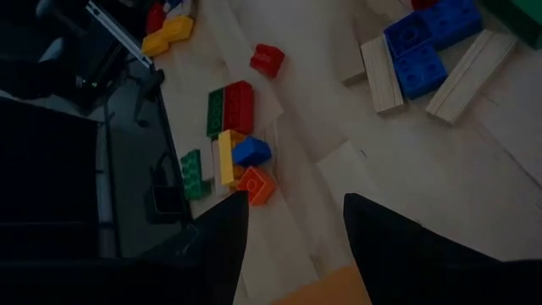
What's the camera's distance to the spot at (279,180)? 312 mm.
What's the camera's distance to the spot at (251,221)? 324 mm.
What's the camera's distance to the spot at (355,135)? 268 mm.
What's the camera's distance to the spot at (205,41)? 451 mm.
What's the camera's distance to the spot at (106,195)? 2226 mm.
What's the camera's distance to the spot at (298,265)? 279 mm.
